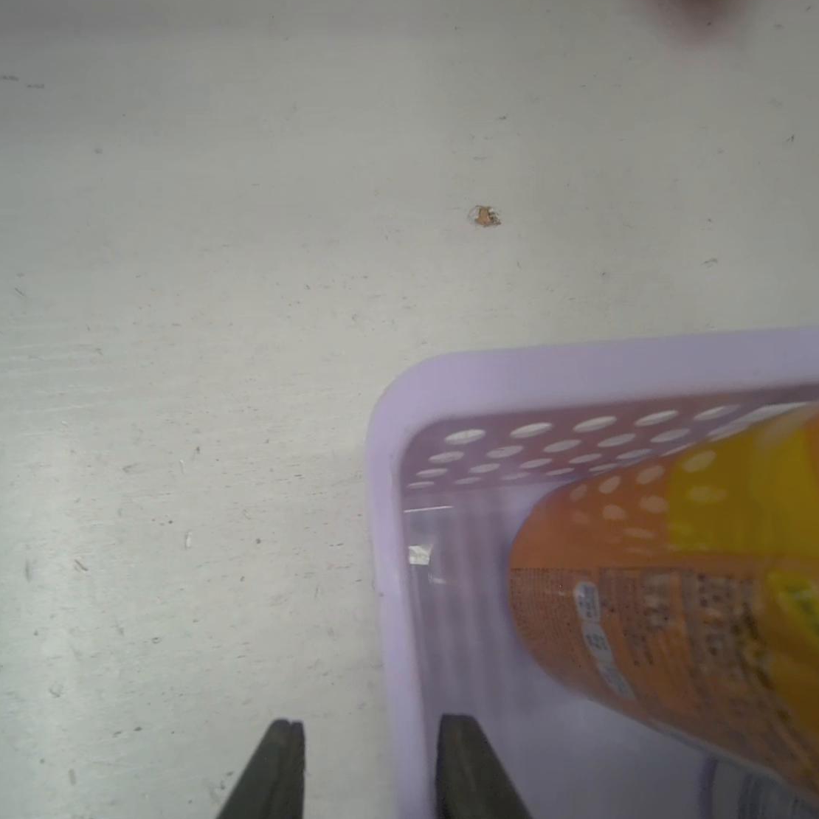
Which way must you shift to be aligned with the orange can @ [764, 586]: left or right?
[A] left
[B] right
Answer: [B]
